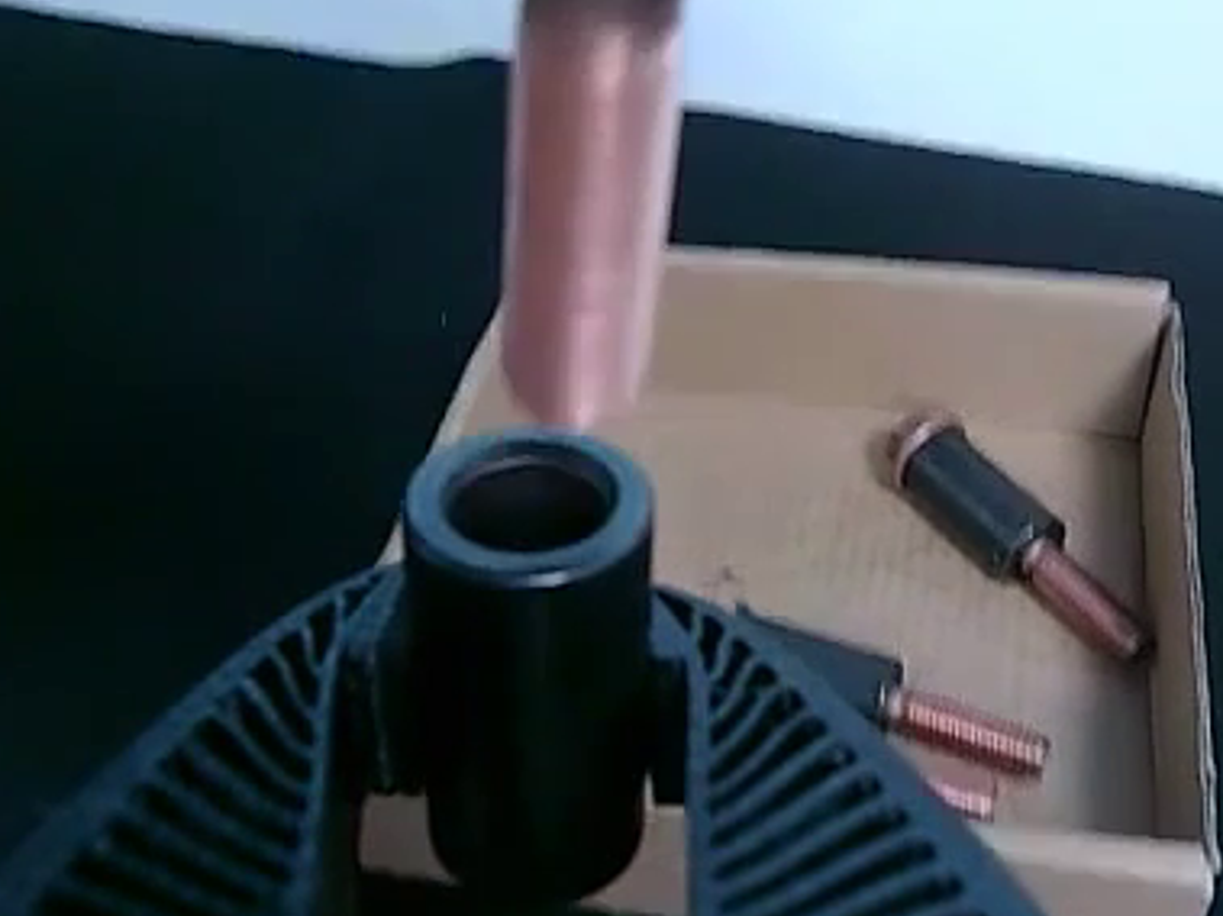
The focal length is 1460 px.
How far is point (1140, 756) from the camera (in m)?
0.284
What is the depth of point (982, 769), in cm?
28.2
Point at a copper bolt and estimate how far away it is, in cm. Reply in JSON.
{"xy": [927, 720], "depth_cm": 28.2}
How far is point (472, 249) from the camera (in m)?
0.435
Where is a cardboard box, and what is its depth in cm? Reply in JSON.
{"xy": [792, 359], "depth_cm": 36.0}
